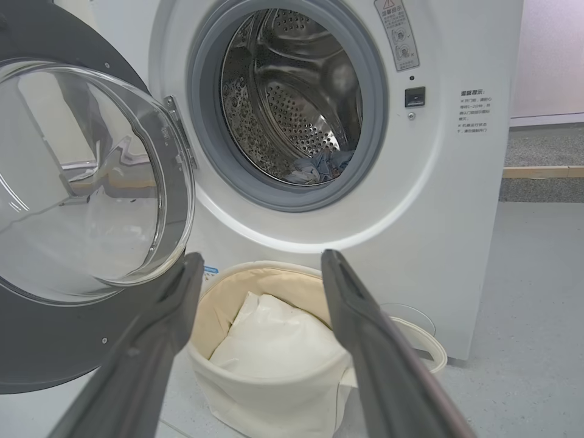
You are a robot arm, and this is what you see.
**Question:** How much farther away does the spot at pixel (283, 87) sit than the spot at pixel (205, 339)? Answer in centimetres.
**Answer:** From the camera, the spot at pixel (283, 87) is more distant than the spot at pixel (205, 339) by 27.1 cm.

**Question:** Tell me whether the spot at pixel (213, 382) is closer to the camera than the spot at pixel (453, 382).
**Answer:** Yes

**Question:** Estimate depth: the spot at pixel (260, 250). Answer in centimetres.
**Answer:** The spot at pixel (260, 250) sits 62.4 cm from the camera.

**Question:** Which is farther away in this picture, the spot at pixel (332, 364) or the spot at pixel (289, 289)?
**Answer:** Between the spot at pixel (332, 364) and the spot at pixel (289, 289), the more distant from the lens is the spot at pixel (289, 289).

**Question:** What's the straight distance from the spot at pixel (205, 339) over to the spot at pixel (213, 382)? Answer in centimetres.
**Answer:** Measured in 3D, the distance from the spot at pixel (205, 339) to the spot at pixel (213, 382) is 11.2 cm.

**Question:** how far apart the spot at pixel (289, 289) and the spot at pixel (260, 250)
Answer in centimetres.
**Answer:** In the real scene, the spot at pixel (289, 289) and the spot at pixel (260, 250) are separated by 9.9 cm, point to point.

